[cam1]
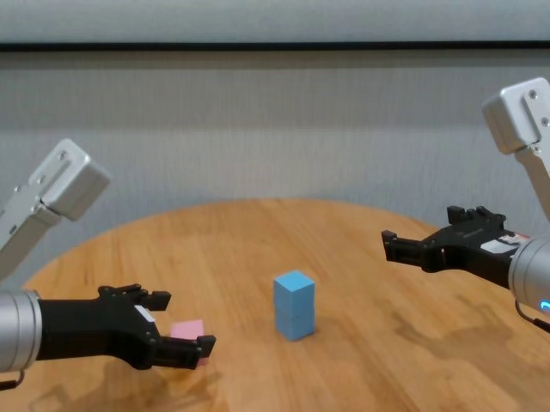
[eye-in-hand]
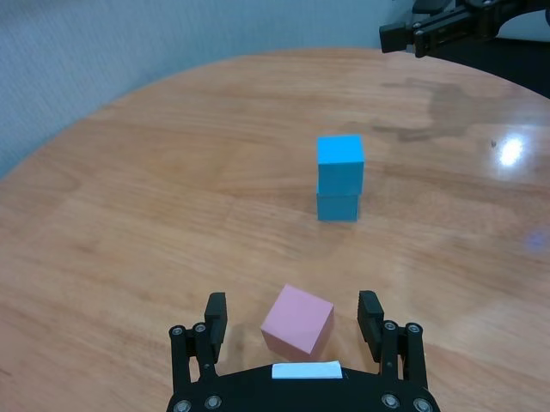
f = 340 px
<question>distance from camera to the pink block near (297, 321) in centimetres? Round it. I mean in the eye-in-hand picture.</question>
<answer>Estimated at 18 cm.</answer>
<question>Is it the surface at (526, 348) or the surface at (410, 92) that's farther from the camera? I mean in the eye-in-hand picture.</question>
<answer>The surface at (410, 92) is more distant.</answer>
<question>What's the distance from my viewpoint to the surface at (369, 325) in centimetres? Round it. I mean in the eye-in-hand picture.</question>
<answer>The surface at (369, 325) sits about 15 cm away.</answer>
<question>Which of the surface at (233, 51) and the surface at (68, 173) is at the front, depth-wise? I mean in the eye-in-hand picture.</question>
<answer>The surface at (68, 173) is closer to the camera.</answer>
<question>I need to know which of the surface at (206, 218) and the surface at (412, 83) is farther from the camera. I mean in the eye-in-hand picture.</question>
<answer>The surface at (412, 83), I'd say.</answer>
